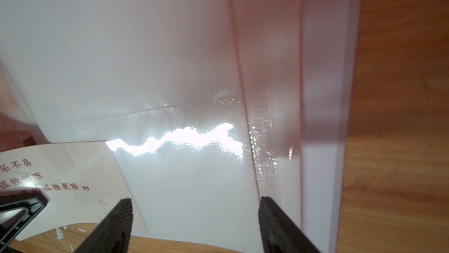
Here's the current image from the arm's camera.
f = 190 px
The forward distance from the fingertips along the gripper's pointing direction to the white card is 7.0 cm.
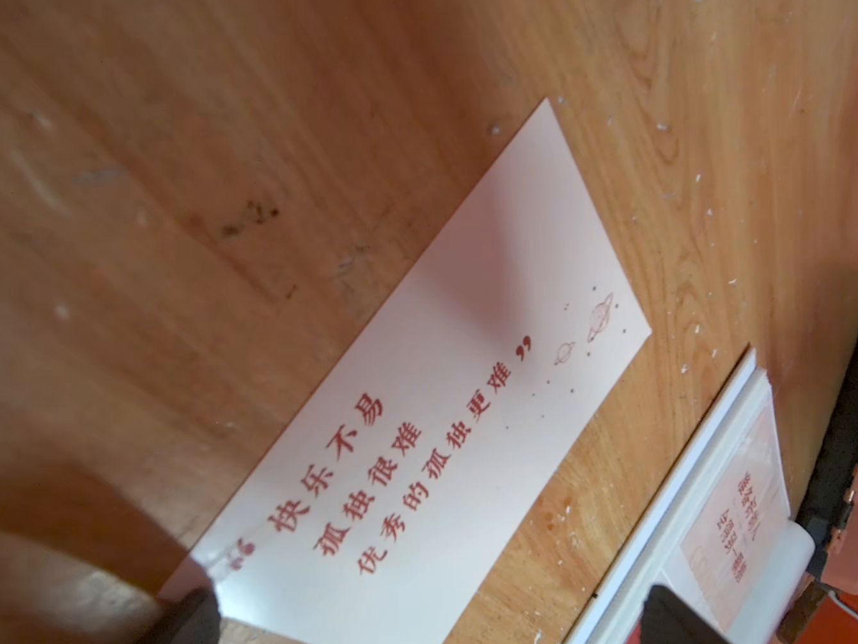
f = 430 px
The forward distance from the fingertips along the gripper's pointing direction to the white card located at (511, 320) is 5.4 cm.
